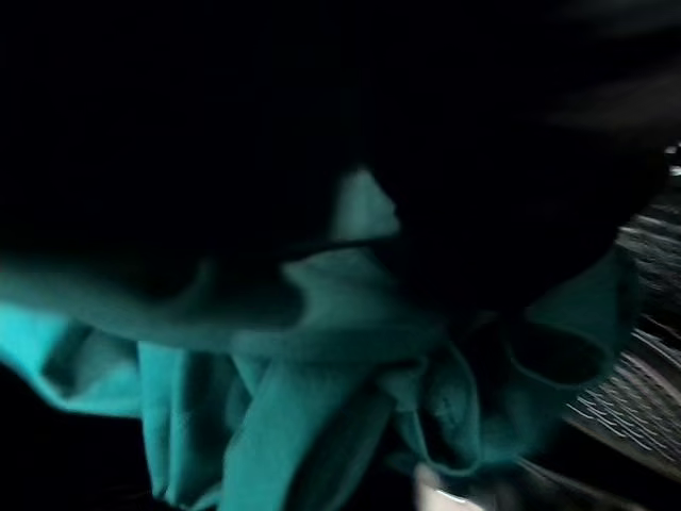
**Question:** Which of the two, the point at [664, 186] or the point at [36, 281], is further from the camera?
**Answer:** The point at [664, 186]

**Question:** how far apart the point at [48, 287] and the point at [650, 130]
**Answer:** 9.6 centimetres

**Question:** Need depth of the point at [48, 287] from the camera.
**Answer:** 4.9 centimetres

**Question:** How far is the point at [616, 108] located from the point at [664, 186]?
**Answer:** 17.6 centimetres

